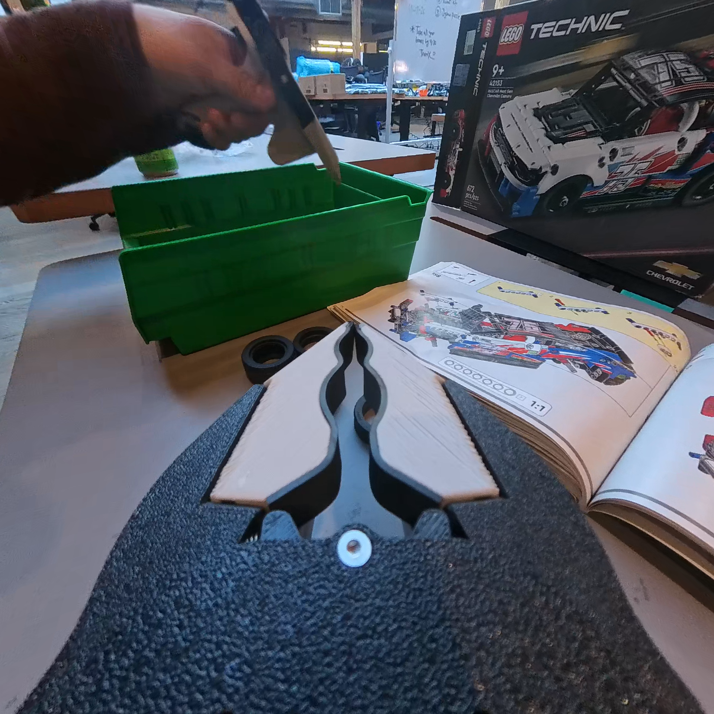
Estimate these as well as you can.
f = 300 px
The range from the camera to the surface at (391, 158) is sixty-three centimetres.
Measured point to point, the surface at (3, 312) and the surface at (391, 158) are two hundred eighteen centimetres apart.
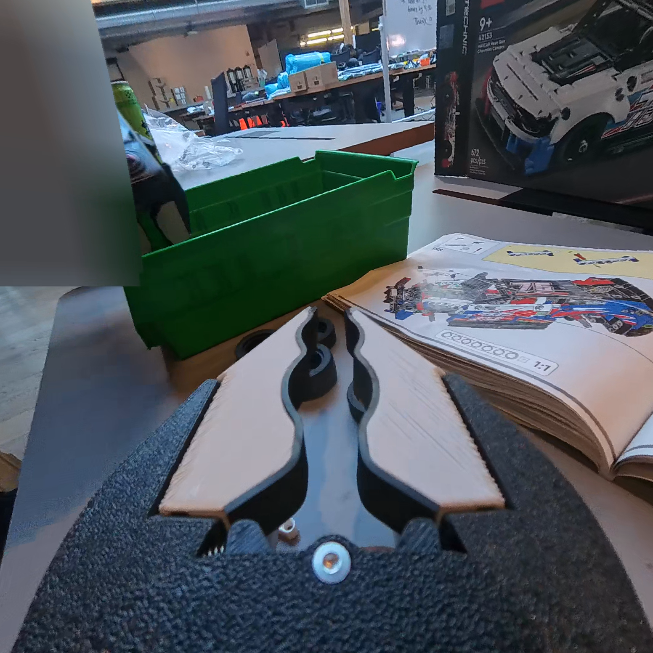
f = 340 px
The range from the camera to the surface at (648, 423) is sixteen centimetres.
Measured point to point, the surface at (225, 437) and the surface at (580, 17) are fifty-six centimetres apart.
